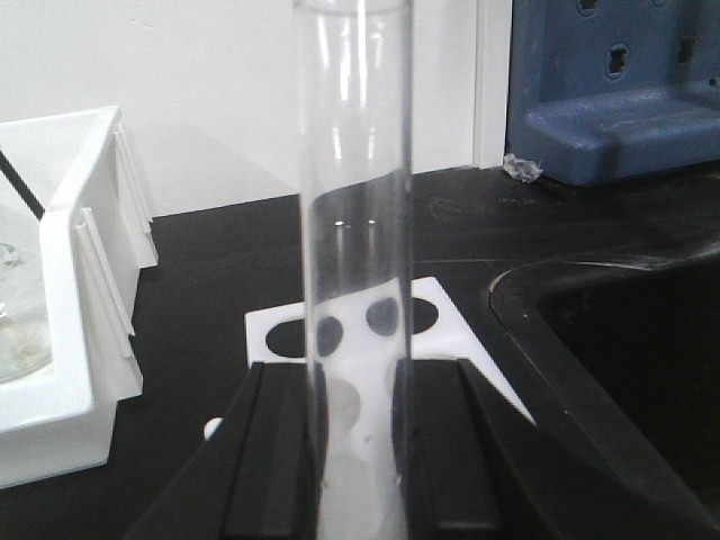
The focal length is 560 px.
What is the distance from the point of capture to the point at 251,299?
0.358m

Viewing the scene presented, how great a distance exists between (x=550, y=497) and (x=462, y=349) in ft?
0.669

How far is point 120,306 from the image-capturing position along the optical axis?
26.5cm

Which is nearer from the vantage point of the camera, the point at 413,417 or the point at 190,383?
the point at 413,417

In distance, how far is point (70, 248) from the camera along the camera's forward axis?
0.219m

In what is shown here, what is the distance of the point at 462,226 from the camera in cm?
42.2

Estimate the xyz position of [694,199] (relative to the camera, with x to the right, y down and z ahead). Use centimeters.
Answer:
(25.6, -4.1, 42.8)

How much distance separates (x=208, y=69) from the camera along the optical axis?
43.8 centimetres

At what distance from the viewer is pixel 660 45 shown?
0.481 m

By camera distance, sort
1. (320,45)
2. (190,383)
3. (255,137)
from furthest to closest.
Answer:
1. (255,137)
2. (190,383)
3. (320,45)

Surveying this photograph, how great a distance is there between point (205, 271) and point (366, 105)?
32.6cm

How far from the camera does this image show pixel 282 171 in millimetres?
493

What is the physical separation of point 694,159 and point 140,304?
1.402 feet

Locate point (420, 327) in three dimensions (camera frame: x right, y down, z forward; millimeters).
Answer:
(31, 39, 289)

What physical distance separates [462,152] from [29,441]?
0.412 m

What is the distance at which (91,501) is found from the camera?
0.780ft

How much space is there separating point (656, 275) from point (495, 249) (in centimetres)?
10.1

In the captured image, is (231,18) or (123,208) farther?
(231,18)

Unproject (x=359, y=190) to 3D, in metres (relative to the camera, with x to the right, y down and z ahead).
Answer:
(0.000, -0.010, 0.087)

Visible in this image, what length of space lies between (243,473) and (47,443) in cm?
20.3

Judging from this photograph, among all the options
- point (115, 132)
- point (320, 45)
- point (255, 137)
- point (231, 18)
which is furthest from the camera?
point (255, 137)

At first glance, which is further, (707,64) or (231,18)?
(707,64)

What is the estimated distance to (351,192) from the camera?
3.41 inches
